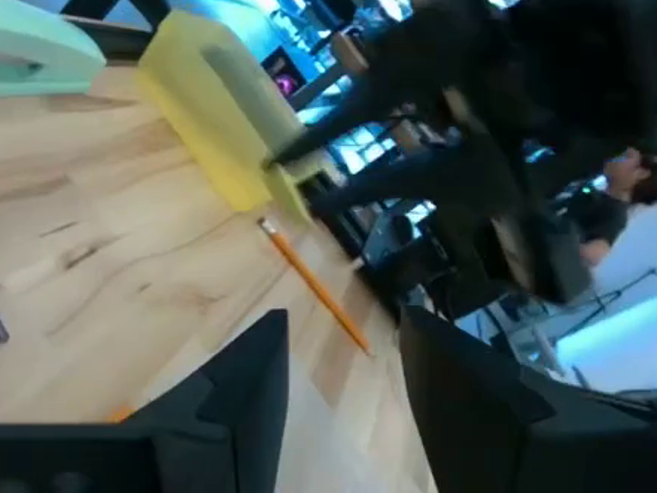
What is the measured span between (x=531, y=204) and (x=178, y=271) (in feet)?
0.77

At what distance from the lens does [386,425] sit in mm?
464

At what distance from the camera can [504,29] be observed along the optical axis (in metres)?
0.17

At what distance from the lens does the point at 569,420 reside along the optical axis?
6.0 cm

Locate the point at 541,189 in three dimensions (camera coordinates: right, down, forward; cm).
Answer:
(8.3, -2.2, 19.5)

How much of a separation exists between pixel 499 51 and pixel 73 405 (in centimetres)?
23.6

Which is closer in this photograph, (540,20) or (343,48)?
(540,20)

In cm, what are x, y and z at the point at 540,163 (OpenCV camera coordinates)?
(8.2, -3.2, 19.2)

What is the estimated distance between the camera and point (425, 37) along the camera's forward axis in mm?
169

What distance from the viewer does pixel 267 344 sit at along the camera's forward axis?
0.275 ft

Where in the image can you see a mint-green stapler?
(2, 58)

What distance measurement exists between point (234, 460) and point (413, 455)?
46.3 cm

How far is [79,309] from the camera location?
25.0cm

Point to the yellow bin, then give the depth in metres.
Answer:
(222, 106), 0.419 metres

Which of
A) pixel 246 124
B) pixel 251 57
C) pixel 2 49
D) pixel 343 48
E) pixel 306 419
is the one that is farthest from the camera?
pixel 343 48

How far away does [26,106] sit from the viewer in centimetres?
29.4

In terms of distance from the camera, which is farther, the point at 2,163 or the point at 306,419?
the point at 306,419

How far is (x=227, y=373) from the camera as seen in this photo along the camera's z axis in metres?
0.07

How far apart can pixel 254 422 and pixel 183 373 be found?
0.24m
